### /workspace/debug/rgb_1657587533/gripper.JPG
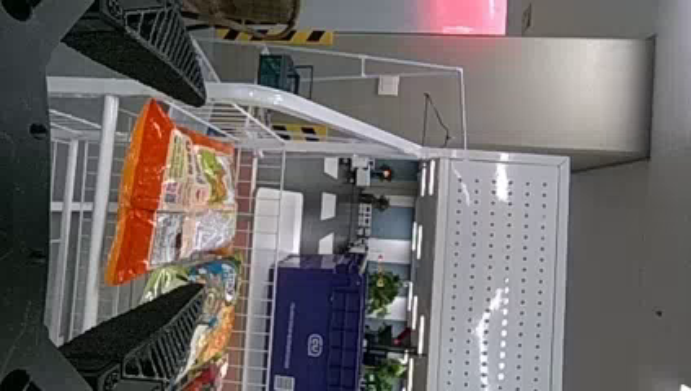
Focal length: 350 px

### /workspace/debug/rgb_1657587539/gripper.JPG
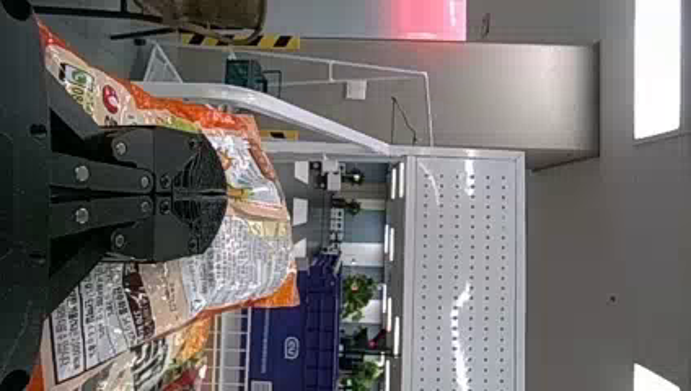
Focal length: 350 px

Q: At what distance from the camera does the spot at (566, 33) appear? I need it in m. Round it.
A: 2.7
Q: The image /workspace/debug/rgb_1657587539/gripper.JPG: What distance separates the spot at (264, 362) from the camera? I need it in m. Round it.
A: 1.2
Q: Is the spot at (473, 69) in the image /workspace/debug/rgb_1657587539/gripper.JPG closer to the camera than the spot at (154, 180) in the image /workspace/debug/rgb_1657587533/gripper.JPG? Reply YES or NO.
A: NO.
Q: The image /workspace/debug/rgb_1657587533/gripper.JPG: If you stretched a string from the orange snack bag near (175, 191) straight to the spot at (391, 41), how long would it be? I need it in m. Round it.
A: 2.2
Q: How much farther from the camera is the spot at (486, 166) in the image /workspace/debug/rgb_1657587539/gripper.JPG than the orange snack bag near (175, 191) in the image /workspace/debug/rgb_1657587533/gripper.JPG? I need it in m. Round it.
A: 0.2
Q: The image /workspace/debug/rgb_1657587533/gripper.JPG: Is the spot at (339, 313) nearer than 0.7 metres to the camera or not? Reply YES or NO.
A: NO.
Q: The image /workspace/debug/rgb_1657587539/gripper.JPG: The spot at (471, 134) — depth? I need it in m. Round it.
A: 2.2
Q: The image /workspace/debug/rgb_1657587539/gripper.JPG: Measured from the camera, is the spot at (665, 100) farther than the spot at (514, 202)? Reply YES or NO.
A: YES.
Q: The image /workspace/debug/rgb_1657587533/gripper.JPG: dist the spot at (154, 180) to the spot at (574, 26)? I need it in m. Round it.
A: 3.7
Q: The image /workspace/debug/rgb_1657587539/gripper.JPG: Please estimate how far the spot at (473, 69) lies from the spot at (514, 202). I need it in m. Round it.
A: 2.0
